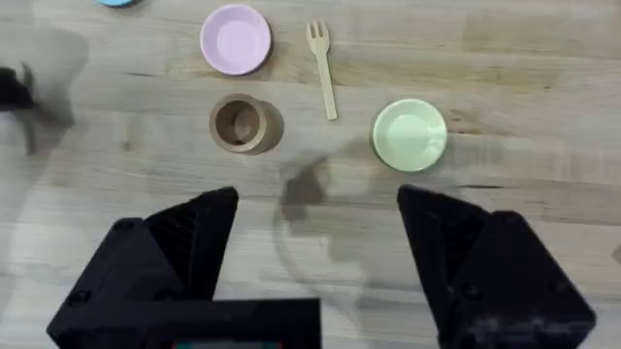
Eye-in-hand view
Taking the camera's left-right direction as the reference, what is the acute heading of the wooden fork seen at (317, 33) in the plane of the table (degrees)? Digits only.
81
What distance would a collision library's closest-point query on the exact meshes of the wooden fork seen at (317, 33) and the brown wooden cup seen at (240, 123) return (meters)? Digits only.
0.049
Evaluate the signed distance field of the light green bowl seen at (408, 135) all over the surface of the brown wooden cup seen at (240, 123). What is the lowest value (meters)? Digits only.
0.098
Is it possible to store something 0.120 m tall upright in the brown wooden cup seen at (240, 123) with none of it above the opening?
No.
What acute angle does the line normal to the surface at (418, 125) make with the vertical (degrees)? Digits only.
3
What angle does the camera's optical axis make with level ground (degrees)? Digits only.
87
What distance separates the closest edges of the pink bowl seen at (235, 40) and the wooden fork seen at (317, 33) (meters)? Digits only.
0.041
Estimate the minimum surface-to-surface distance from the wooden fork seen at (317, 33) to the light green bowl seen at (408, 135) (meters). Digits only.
0.040
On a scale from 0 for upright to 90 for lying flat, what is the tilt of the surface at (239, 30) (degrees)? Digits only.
88
